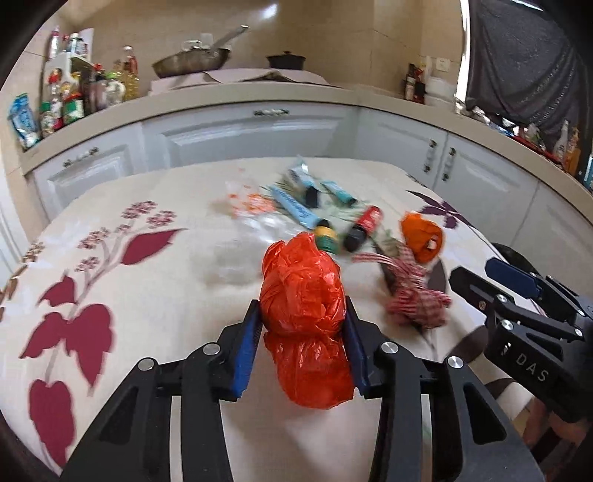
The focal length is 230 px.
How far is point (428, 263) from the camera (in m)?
0.212
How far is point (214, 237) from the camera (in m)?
0.226
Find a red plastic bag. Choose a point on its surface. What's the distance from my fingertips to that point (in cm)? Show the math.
Where the fingertips would meet: at (299, 308), depth: about 13.1 cm
Red plastic bag: at (301, 297), depth: about 9.3 cm
Ahead = object depth - fingertip depth = 9.3 - 13.1 = -3.8 cm
Right of the fingertips: about 0.1 cm
Down from the fingertips: about -1.5 cm
Straight-line distance = sqrt(ahead^2 + right^2 + down^2) = sqrt((-3.8)^2 + 0.1^2 + (-1.5)^2) = 4.1 cm
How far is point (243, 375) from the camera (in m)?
0.071
